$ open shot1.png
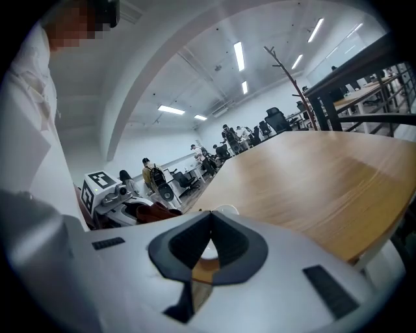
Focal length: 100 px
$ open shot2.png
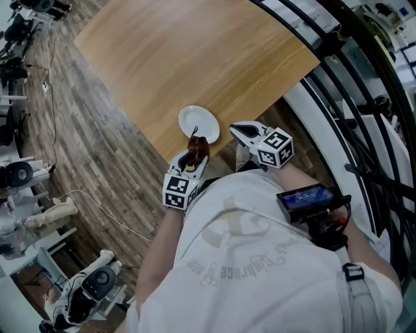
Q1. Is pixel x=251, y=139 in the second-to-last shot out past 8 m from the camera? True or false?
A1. false

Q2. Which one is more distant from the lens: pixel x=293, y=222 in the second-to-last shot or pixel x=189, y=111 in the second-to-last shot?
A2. pixel x=189, y=111 in the second-to-last shot

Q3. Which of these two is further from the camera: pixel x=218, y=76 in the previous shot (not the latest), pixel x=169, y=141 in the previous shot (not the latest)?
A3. pixel x=169, y=141 in the previous shot (not the latest)

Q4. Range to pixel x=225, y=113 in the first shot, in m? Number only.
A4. 5.05

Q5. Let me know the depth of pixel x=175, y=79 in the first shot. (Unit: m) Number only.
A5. 2.37

